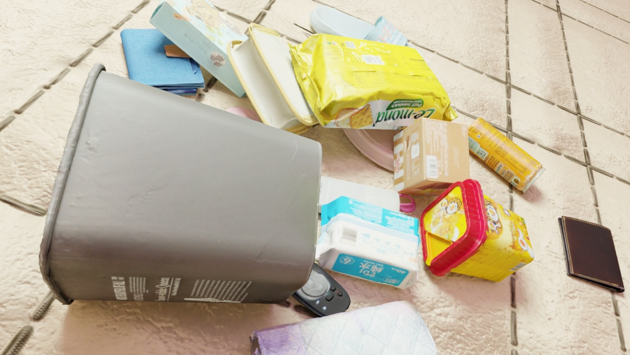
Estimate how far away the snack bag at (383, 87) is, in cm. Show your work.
Endpoints: (298, 86), (442, 86)
Real span ≈ 22.0 cm
Span in pixels = 442 − 298 = 144 px
Focal length ≈ 500 px
Depth = focal length × real span / span in pixels = 500 × 22.0 / 144 = 76.4 cm
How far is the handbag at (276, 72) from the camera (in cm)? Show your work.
Endpoints: (249, 24), (303, 132)
Real span ≈ 18.6 cm
Span in pixels = √((303 − 249)² + (132 − 24)²) = 121 px
Depth = focal length × real span / span in pixels = 500 × 18.6 / 121 = 76.9 cm
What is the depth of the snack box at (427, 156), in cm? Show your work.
Endpoints: (431, 118), (431, 195)
Real span ≈ 11.4 cm
Span in pixels = 195 − 118 = 77 px
Depth = focal length × real span / span in pixels = 500 × 11.4 / 77 = 74.0 cm
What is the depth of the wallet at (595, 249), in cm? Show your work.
Endpoints: (560, 217), (622, 291)
Real span ≈ 15.8 cm
Span in pixels = √((622 − 560)² + (291 − 217)²) = 97 px
Depth = focal length × real span / span in pixels = 500 × 15.8 / 97 = 81.4 cm
